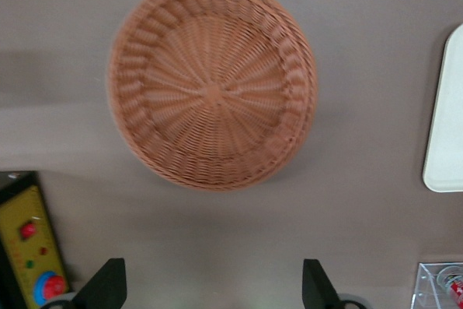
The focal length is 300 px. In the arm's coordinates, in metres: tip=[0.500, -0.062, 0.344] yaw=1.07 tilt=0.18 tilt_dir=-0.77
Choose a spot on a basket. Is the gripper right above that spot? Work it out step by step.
Basket: pixel (212, 92)
Where the gripper would land: (240, 129)
Offset right in the picture ≈ -0.042 m
Offset up in the picture ≈ 0.058 m
Picture right, in the arm's axes = (cos(yaw), sin(yaw)) = (cos(1.07), sin(1.07)) = (0.480, 0.877)
Picture up, in the arm's axes = (-sin(yaw), cos(yaw)) = (-0.877, 0.480)
Move = offset right × picture right + offset up × picture up = -0.042 × (0.480, 0.877) + 0.058 × (-0.877, 0.480) = (-0.071, -0.009) m
Goal = tip + move = (0.500, -0.062) + (-0.071, -0.009) = (0.429, -0.071) m
Length of the move = √((-0.071)² + (-0.009)²) = 0.072 m
Lined up (within 0.02 m)? 0.072 ≥ 0.02, so no
